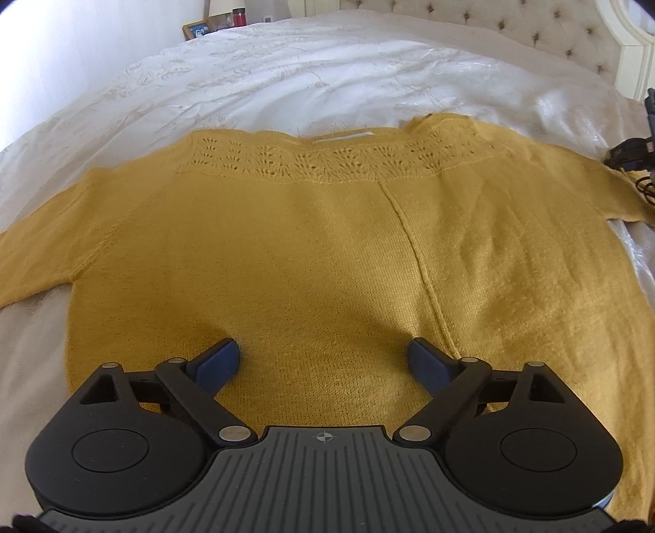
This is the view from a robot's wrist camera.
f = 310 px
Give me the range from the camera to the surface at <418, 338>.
12.7 cm, roughly.
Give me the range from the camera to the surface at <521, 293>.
14.7 cm, roughly.
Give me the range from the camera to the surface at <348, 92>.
34.8 cm, roughly.
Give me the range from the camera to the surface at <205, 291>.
15.2 cm, roughly.
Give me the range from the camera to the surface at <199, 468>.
4.8 cm, roughly.
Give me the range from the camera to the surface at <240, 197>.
20.2 cm, roughly.
